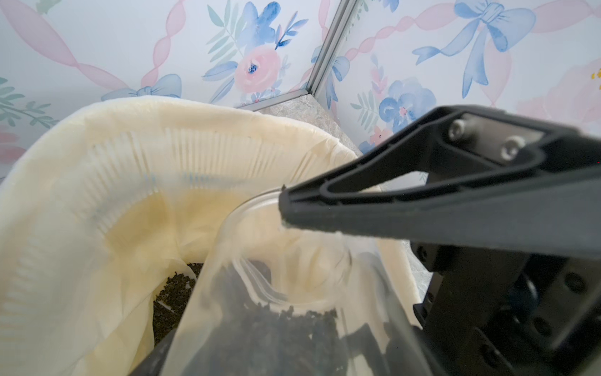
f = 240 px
### Looking at this photo, what's the depth of the spot at [17, 9]?
28.2 cm or so.

### Looking at this photo, what's the depth of the open bin located at [124, 132]?
17.3 cm or so.

### Looking at this photo, what's the depth of the spot at [141, 329]?
25.4 cm or so.

### Looking at this photo, what's the depth of the spot at [402, 145]?
8.5 cm or so.

### Looking at this photo, what's the depth of the spot at [141, 153]?
19.5 cm or so.

### Looking at this photo, what's the depth of the spot at [247, 118]?
20.5 cm or so.

